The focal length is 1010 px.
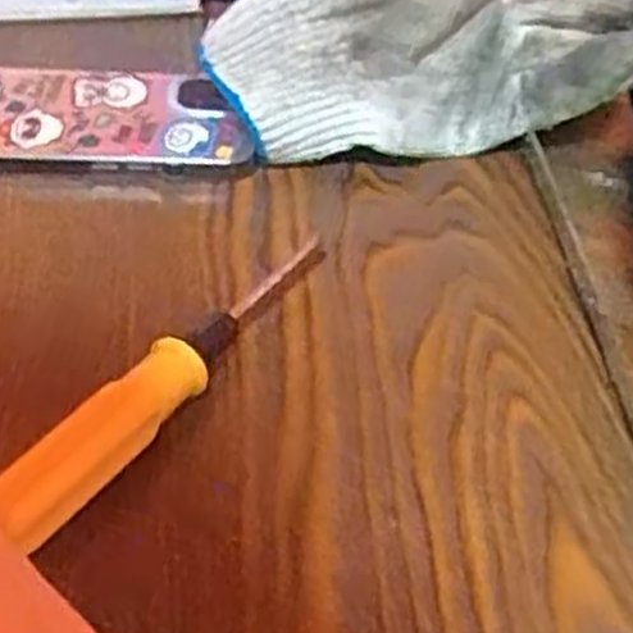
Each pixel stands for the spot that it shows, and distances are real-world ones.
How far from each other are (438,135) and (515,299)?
0.091m

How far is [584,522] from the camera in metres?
0.286

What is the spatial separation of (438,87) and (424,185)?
0.041 meters

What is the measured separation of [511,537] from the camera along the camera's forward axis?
0.282 metres

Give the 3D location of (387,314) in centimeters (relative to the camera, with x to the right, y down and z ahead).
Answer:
(2.4, -0.1, 34.6)

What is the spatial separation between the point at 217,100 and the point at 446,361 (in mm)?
161

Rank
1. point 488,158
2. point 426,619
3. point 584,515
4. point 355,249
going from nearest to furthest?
point 426,619, point 584,515, point 355,249, point 488,158

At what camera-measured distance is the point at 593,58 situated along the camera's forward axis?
0.374 meters

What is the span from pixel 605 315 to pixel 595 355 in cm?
1.7

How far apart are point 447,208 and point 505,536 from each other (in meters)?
0.152

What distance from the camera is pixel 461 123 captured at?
0.409 metres

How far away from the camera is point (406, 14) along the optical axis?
0.399 m

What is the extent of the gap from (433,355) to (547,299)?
49 mm

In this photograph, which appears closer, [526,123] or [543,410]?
[543,410]

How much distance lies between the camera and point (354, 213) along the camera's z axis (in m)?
0.388

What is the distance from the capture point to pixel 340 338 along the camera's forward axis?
340mm

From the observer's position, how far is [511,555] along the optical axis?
27.7 centimetres

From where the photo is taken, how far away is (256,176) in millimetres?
398

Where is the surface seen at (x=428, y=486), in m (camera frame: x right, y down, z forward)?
(0.032, 0.049, 0.291)

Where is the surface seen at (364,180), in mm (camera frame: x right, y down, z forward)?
(19, -54, 402)

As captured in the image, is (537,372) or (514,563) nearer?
(514,563)

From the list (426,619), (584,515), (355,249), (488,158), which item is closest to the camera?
(426,619)

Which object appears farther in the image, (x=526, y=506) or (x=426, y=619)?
(x=526, y=506)
